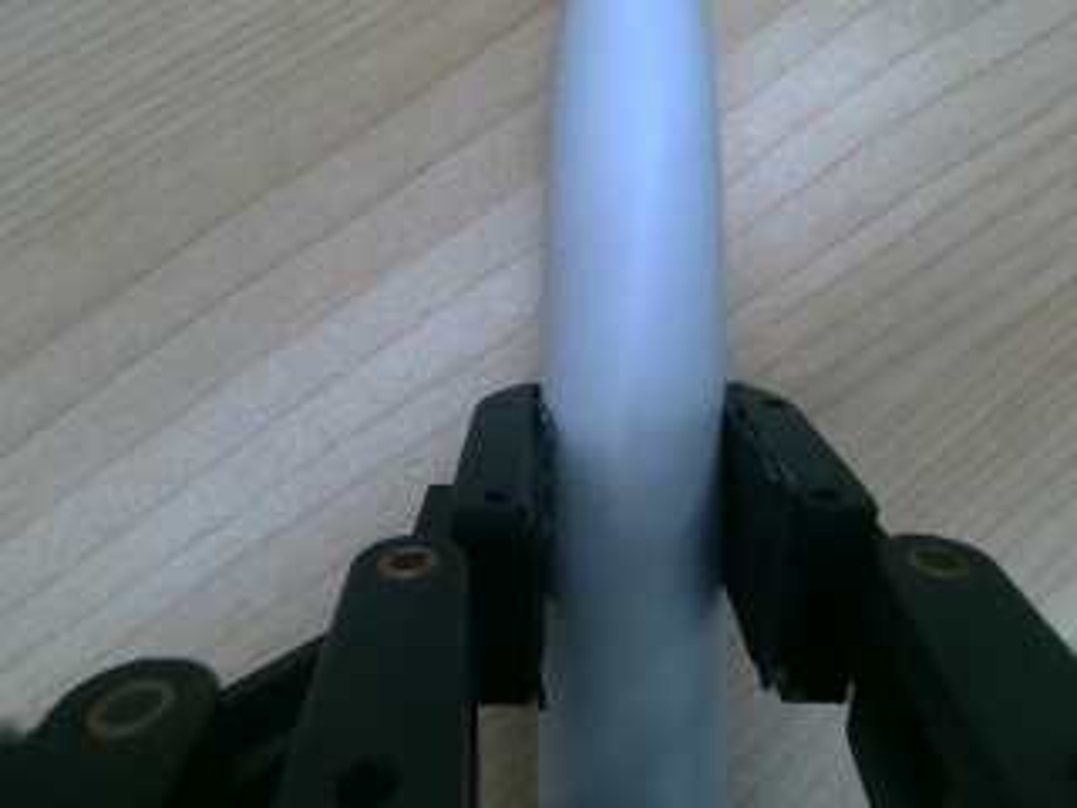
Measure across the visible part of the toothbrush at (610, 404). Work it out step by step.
Physical size: about 2.1 cm
Opposite edges: (550, 404), (721, 404)
Apparent size = 721 - 550 = 171 px
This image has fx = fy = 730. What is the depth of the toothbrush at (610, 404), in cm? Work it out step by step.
Distance from the camera = focal length * physical size / apparent size = 730 * 2.1 / 171 = 9.0 cm
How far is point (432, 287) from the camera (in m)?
0.112
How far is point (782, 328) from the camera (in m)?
0.113
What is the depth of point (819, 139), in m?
0.114
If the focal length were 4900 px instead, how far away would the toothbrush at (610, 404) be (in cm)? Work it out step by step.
Distance from the camera = focal length * physical size / apparent size = 4900 * 2.1 / 171 = 60.2 cm
